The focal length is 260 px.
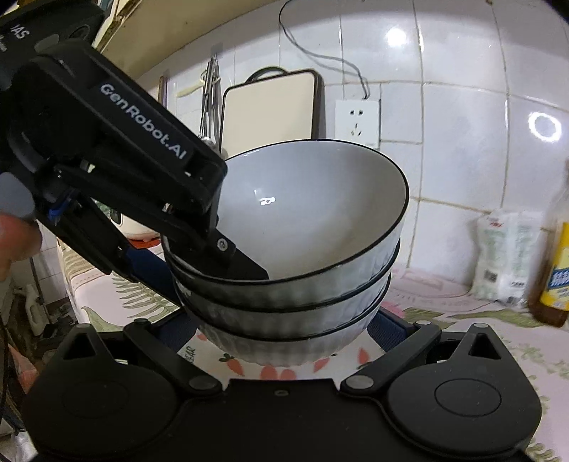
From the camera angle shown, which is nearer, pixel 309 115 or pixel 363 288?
pixel 363 288

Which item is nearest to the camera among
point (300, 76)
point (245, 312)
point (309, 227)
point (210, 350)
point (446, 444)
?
point (446, 444)

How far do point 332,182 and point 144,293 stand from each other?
35.7 centimetres

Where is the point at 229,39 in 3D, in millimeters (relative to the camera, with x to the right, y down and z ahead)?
(-136, -554, 540)

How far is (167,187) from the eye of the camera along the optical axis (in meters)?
0.074

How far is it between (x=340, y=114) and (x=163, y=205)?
1.481ft

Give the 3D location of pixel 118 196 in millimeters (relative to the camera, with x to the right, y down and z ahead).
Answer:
(-53, -16, 74)

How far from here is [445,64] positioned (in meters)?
0.292

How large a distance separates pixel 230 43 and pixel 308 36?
250 millimetres

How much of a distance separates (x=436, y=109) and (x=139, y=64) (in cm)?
103.8

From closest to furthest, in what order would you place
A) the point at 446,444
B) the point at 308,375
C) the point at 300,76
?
the point at 446,444, the point at 308,375, the point at 300,76

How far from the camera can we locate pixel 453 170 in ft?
1.151

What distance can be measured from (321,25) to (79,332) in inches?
23.50

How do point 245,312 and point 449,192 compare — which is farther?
point 449,192

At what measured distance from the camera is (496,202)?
0.316m

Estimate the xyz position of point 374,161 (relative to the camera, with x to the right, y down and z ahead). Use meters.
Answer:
(0.048, -0.043, 0.125)

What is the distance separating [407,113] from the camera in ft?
1.212

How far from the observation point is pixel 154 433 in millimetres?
38

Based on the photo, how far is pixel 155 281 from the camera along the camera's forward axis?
0.144 metres

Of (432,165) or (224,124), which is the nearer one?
(432,165)

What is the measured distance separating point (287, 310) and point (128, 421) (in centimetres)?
5.4

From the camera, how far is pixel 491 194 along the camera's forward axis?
1.046 ft

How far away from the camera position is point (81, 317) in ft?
1.069
